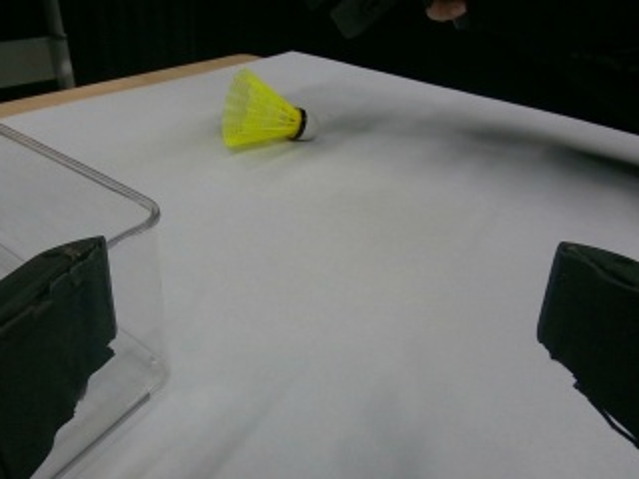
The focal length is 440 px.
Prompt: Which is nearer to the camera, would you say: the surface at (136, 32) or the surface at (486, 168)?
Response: the surface at (486, 168)

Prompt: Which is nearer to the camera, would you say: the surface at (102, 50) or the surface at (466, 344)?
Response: the surface at (466, 344)

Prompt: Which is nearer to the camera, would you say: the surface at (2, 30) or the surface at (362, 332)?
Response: the surface at (362, 332)

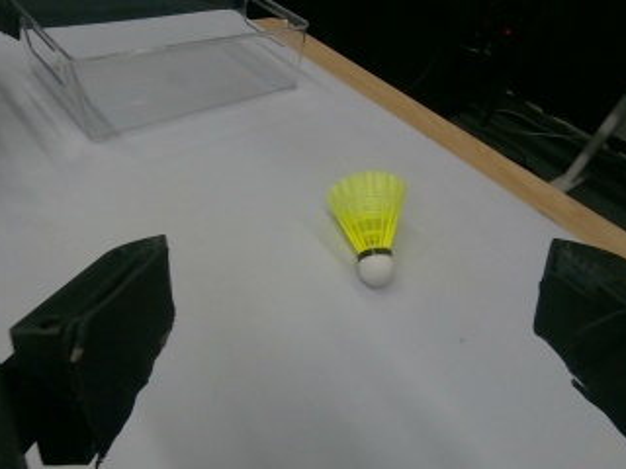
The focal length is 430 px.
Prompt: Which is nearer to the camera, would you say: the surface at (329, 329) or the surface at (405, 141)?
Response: the surface at (329, 329)

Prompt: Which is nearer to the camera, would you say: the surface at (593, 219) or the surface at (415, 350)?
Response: the surface at (415, 350)

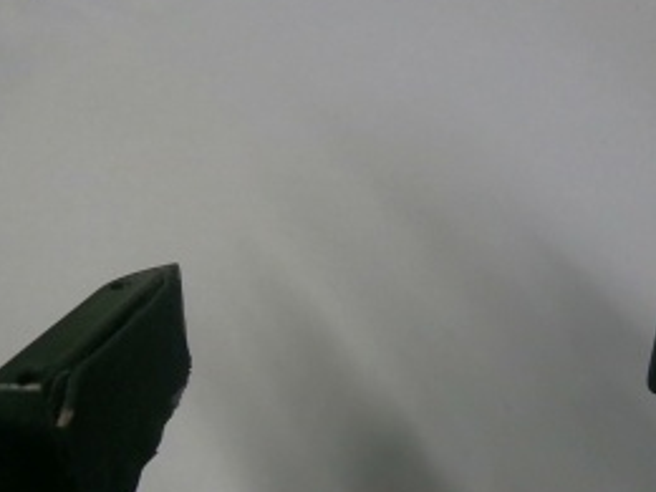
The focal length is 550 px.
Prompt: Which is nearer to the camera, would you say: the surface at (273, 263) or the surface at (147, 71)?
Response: the surface at (273, 263)

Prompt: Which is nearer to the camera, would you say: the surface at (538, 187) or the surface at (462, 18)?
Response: the surface at (538, 187)

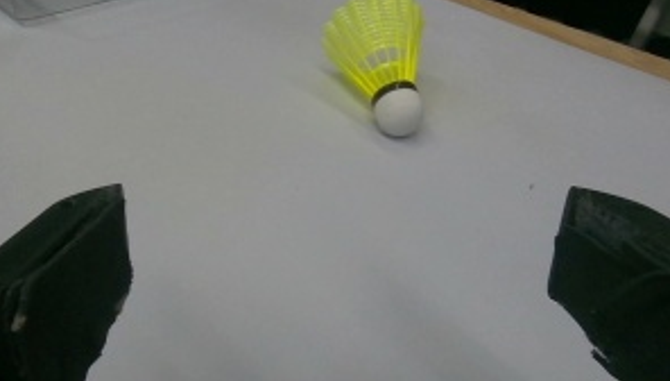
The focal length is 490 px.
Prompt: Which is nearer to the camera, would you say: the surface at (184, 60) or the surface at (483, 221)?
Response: the surface at (483, 221)

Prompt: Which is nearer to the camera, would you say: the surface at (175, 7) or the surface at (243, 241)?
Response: the surface at (243, 241)

